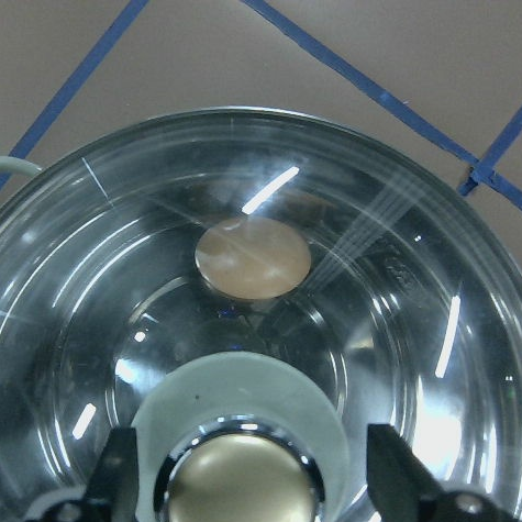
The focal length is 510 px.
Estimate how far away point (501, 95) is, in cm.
33.0
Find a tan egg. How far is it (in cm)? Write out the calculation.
Position in the image: (252, 257)
Edges: (196, 257), (310, 257)
Apparent size = 310 − 196 = 114 px
True size ≈ 5.7 cm
Depth = focal length × true size ÷ apparent size = 510 × 5.7 ÷ 114 = 25.5 cm
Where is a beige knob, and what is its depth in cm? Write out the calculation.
Position in the image: (240, 480)
Edges: (171, 480), (309, 480)
Apparent size = 309 − 171 = 138 px
True size ≈ 3.6 cm
Depth = focal length × true size ÷ apparent size = 510 × 3.6 ÷ 138 = 13.3 cm
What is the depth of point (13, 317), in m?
0.213
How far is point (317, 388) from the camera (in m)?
0.160
